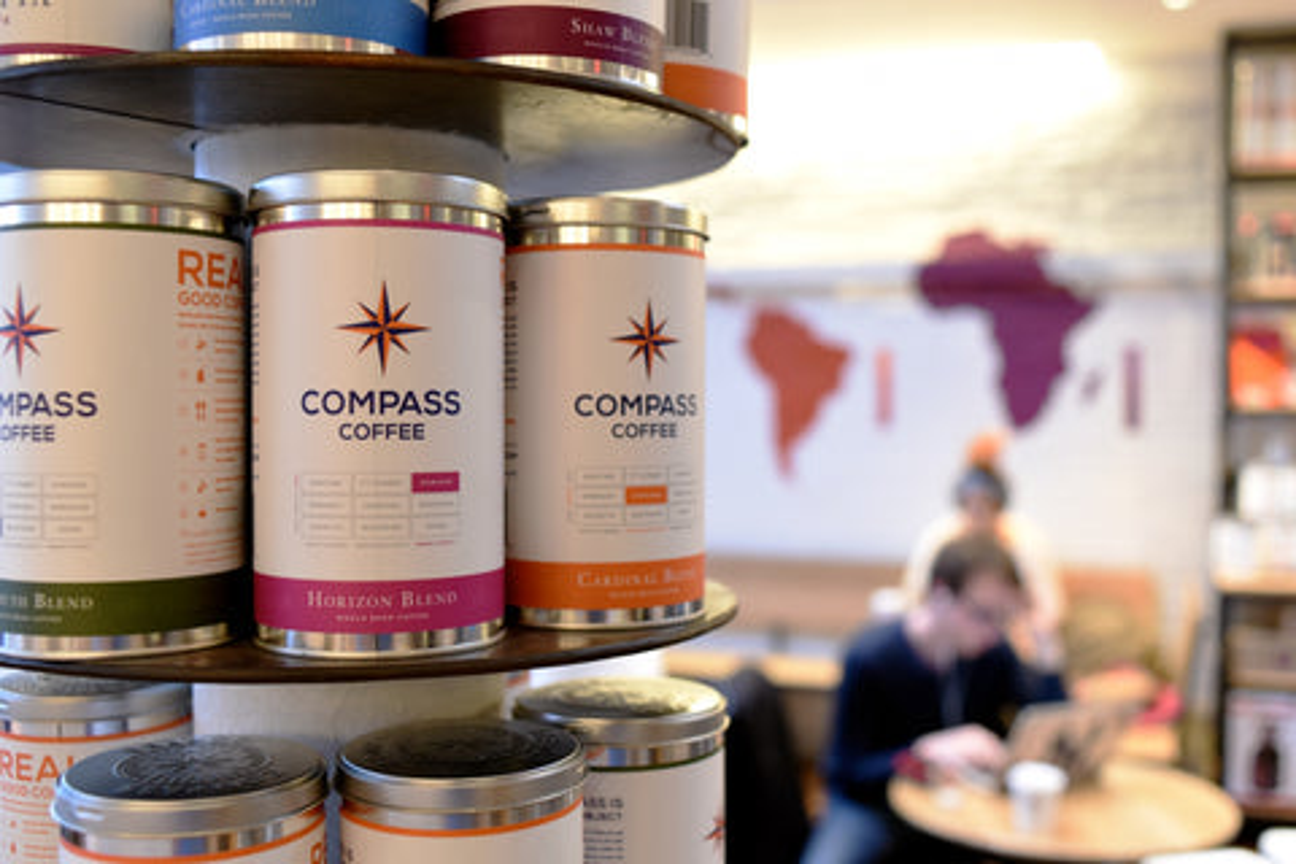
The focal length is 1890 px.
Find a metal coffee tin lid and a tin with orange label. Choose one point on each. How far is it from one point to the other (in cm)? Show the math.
Metal coffee tin lid: at (190, 787), depth: about 69.0 cm
Tin with orange label: at (603, 414), depth: about 73.0 cm
Offset across the image: about 20.2 cm
Depth offset = 73.0 - 69.0 = 4.0 cm
Distance = sqrt(offset across the image^2 + depth offset^2) = sqrt(20.2^2 + 4.0^2) = 20.6 cm
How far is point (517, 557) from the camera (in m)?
0.738
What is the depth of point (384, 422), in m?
0.675
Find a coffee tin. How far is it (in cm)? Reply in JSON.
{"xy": [376, 414], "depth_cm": 67.5}
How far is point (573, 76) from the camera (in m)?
0.682
